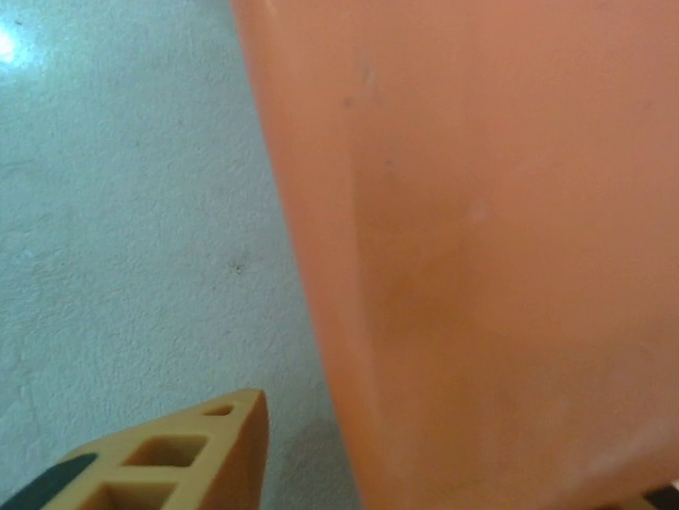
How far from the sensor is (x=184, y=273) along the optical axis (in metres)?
0.107

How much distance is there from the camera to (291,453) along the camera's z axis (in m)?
0.103

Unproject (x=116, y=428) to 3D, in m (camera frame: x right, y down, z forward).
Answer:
(-0.056, 0.044, 0.103)

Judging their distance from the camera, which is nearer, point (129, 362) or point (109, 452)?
point (109, 452)

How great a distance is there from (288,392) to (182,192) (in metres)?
0.059

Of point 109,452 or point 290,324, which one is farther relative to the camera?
point 290,324

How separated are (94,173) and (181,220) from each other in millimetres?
27

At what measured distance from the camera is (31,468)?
0.102m

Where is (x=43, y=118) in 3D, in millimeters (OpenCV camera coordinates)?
(-81, -37, 111)

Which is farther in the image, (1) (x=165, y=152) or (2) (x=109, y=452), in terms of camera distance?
(1) (x=165, y=152)

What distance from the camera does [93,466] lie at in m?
0.061

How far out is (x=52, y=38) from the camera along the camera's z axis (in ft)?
0.373

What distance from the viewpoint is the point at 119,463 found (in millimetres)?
62

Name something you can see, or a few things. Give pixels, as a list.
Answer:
- paper [468, 244]

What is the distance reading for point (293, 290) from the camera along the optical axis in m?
0.107

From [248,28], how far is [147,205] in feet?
0.183

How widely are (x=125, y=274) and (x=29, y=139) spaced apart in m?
0.047

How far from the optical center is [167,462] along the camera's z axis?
74 millimetres
